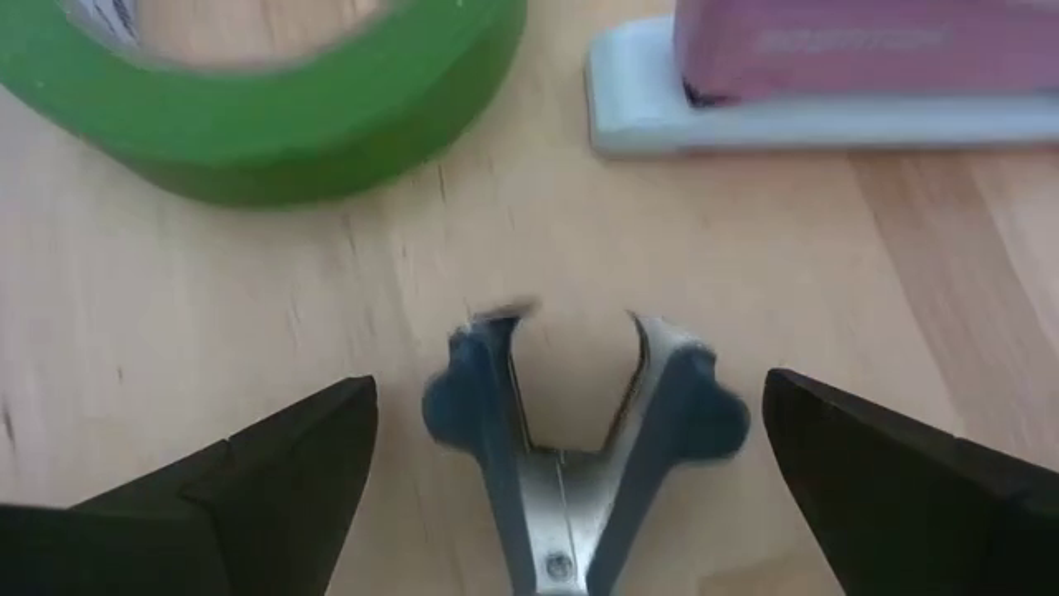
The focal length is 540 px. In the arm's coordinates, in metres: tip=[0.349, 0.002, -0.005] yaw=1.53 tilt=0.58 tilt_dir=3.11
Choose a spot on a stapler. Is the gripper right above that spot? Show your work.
Stapler: pixel (737, 73)
Spot straight below the gripper: (574, 393)
Offset right in the image ~ 0.030 m
Offset up in the image ~ 0.058 m
Image right, in the arm's axes = (cos(yaw), sin(yaw)) = (cos(1.53), sin(1.53)) = (0.041, 0.999)
Image up, in the arm's axes = (-sin(yaw), cos(yaw)) = (-0.999, 0.041)
Move = offset right * image right + offset up * image up = 0.030 * (0.041, 0.999) + 0.058 * (-0.999, 0.041) = (-0.057, 0.032) m
New position = tip + move = (0.349, 0.002) + (-0.057, 0.032) = (0.292, 0.034) m
Length of the move = sqrt((-0.057)**2 + 0.032**2) = 0.065 m
Lined up (within 0.02 m)? 0.065 >= 0.02, so no
